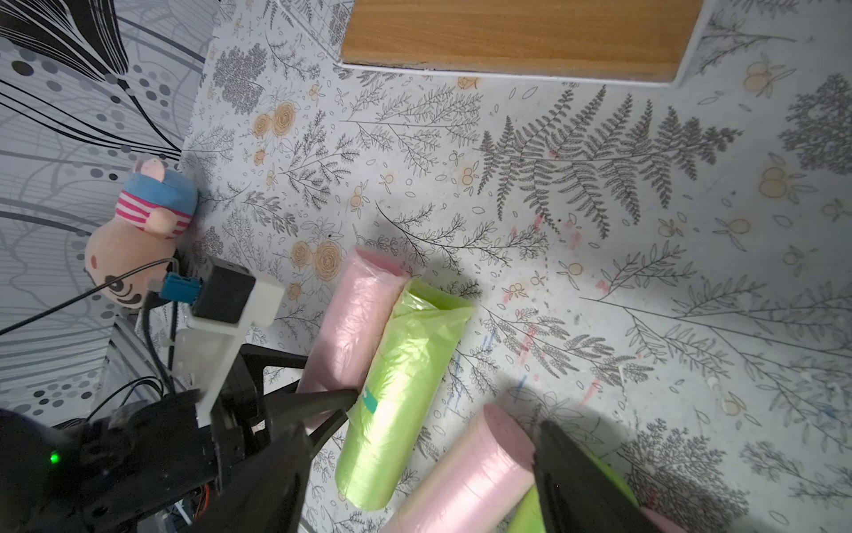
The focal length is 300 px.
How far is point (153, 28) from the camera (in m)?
0.440
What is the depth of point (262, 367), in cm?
25.0
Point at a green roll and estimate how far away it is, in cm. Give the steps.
Position in the image: (430, 315)
Endpoints: (365, 383), (428, 410)
Size in the image = √((428 − 365)² + (410 − 383)²) = 69 px
Physical size ≈ 5.0 cm
Depth = focal length × physical size / size in the image = 300 × 5.0 / 69 = 21.7 cm
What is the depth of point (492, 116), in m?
0.243
